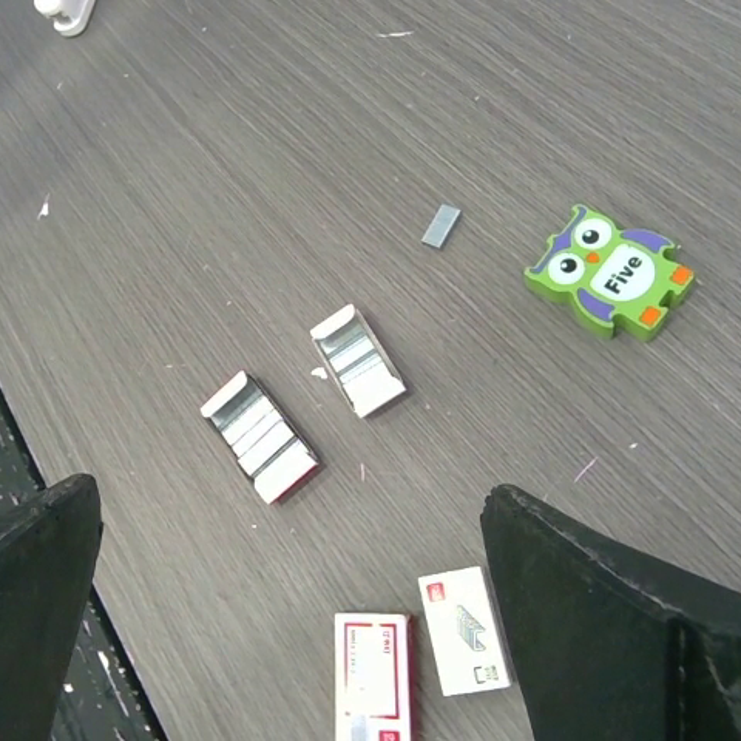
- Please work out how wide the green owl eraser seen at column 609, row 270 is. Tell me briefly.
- 2.6 inches
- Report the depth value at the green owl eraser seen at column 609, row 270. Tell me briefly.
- The depth is 13.2 inches.
